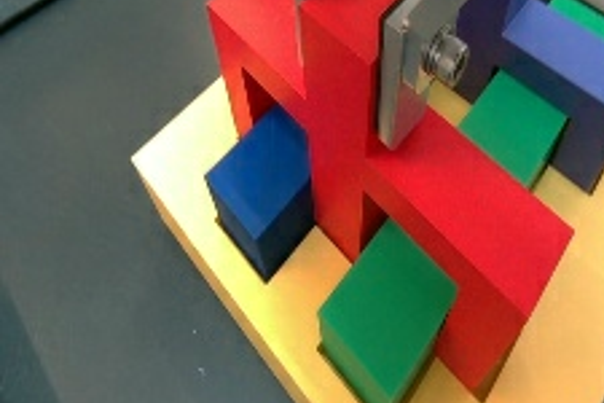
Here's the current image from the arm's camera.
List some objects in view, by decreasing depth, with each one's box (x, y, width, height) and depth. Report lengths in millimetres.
1. green block: [459, 73, 107, 115], 201 mm
2. blue block: [207, 105, 107, 174], 188 mm

